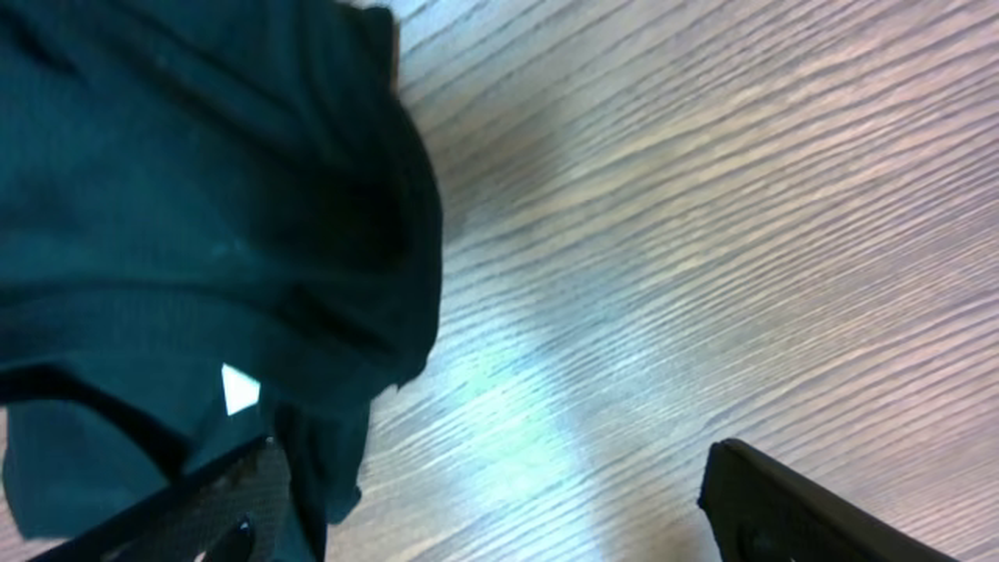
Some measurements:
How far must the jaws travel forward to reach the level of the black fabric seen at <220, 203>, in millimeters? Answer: Around 134 millimeters forward.
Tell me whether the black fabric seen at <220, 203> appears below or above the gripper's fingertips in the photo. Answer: In the photo, the black fabric seen at <220, 203> is above the gripper's fingertips.
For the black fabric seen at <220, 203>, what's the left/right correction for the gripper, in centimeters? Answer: Best guess: 11.7 centimeters left.
